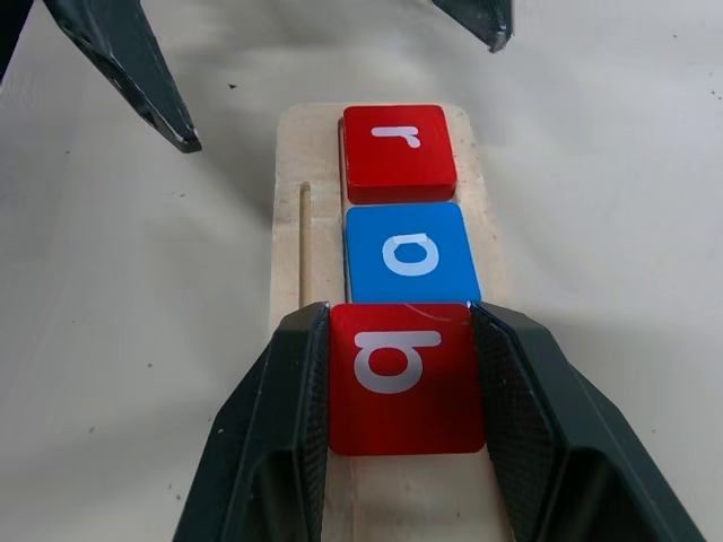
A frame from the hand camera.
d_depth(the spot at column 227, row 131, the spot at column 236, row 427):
7.6 cm.
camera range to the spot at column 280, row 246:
11.5 cm.
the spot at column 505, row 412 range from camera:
7.4 cm.
